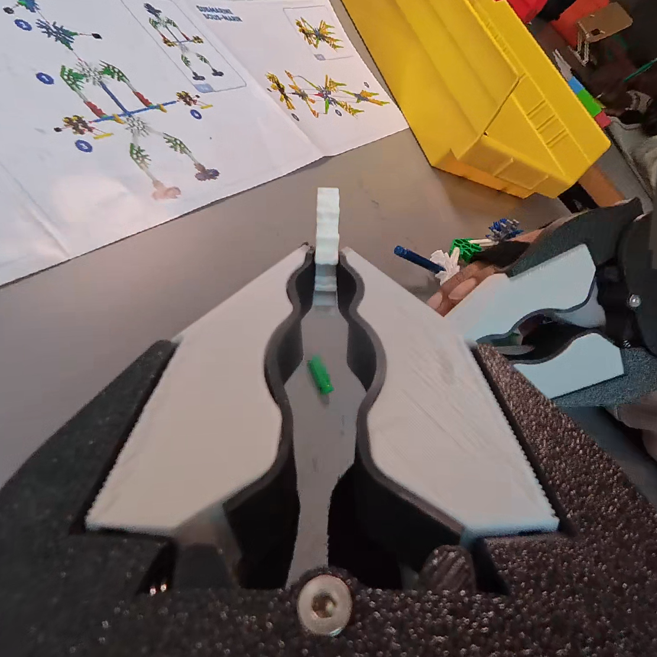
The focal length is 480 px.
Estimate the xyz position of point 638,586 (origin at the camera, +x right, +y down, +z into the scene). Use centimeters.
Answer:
(3.8, 3.1, 5.9)

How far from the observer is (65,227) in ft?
0.586

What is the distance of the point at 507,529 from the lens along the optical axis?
0.215ft

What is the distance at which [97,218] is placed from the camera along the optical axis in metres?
0.188

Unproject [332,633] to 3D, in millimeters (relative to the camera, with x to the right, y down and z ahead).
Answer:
(0, 32, 52)

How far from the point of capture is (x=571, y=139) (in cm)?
51.5

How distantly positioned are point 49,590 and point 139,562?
0.033 ft

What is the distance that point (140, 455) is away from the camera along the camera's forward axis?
7.5cm

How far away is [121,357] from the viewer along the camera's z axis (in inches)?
6.63

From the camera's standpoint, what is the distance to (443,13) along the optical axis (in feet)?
1.315

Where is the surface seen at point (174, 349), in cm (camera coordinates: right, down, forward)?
(-3.0, 0.4, 9.5)

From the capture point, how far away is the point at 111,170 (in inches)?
8.03

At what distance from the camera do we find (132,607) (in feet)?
0.177
